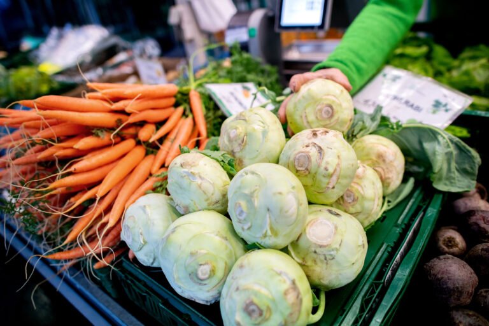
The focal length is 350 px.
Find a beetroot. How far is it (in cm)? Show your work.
Location: (451, 280)
Endpoints: (432, 259), (470, 302)
Apparent size = sqrt((470 - 432)^2 + (302 - 259)^2) = 57 px
Physical size: about 7.5 cm
Depth = focal length * physical size / apparent size = 350 * 7.5 / 57 = 46.1 cm
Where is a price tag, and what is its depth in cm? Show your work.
Location: (412, 97)
Endpoints: (361, 90), (467, 106)
Apparent size = sqrt((467 - 361)^2 + (106 - 90)^2) = 107 px
Physical size: about 20.0 cm
Depth = focal length * physical size / apparent size = 350 * 20.0 / 107 = 65.4 cm
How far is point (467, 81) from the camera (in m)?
0.86
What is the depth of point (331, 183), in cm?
40.8
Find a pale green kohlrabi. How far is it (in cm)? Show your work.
Location: (200, 255)
Endpoints: (188, 298), (211, 211)
Apparent size = sqrt((211 - 188)^2 + (298 - 211)^2) = 90 px
Physical size: about 9.7 cm
Depth = focal length * physical size / apparent size = 350 * 9.7 / 90 = 37.7 cm
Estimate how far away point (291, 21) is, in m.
0.90
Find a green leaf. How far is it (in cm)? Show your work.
Location: (436, 155)
Endpoints: (382, 126), (475, 179)
Apparent size = sqrt((475 - 382)^2 + (179 - 126)^2) = 107 px
Physical size: about 17.0 cm
Depth = focal length * physical size / apparent size = 350 * 17.0 / 107 = 55.6 cm
